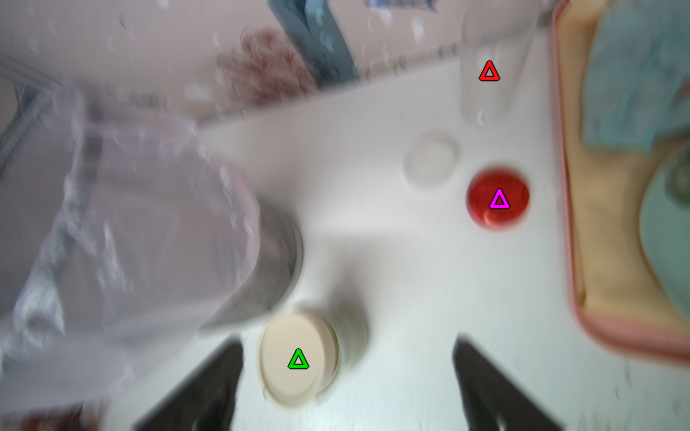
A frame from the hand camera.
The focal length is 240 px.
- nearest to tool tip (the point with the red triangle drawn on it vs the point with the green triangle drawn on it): the point with the green triangle drawn on it
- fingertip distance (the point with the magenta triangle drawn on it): 267 mm
